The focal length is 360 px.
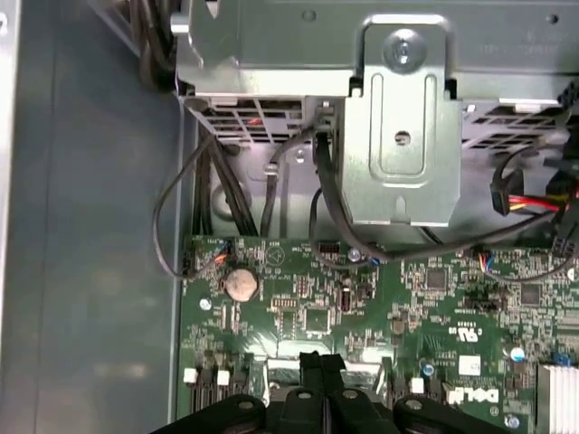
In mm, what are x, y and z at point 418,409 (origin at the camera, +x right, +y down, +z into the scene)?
(36, 53, 100)

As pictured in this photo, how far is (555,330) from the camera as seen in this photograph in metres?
0.220

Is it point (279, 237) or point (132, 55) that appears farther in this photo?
point (279, 237)

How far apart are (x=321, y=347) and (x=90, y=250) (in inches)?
5.90

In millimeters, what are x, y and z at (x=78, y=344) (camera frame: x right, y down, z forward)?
(-78, 45, 130)

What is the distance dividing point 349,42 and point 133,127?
105 mm

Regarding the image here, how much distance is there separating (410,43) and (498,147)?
0.385ft

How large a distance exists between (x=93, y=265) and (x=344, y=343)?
0.505ft

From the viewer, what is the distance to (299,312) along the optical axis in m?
0.229

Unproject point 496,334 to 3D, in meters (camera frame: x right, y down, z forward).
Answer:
(0.130, 0.071, 0.222)

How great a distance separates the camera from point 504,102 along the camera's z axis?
14.9 centimetres

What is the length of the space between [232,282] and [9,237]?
0.147 metres

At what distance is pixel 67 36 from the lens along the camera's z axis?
116mm

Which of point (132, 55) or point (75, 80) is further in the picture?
point (132, 55)

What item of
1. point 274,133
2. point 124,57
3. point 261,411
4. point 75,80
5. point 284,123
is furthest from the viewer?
point 274,133

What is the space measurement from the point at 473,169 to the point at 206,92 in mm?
183

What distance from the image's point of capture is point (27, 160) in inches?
3.86

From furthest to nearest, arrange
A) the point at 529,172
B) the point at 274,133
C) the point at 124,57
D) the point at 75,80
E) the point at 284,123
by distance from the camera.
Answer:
the point at 529,172 → the point at 274,133 → the point at 284,123 → the point at 124,57 → the point at 75,80

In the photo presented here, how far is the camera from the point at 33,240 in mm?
101

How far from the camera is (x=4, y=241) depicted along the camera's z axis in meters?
0.085

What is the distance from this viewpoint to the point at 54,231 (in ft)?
0.377

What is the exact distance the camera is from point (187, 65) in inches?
6.07
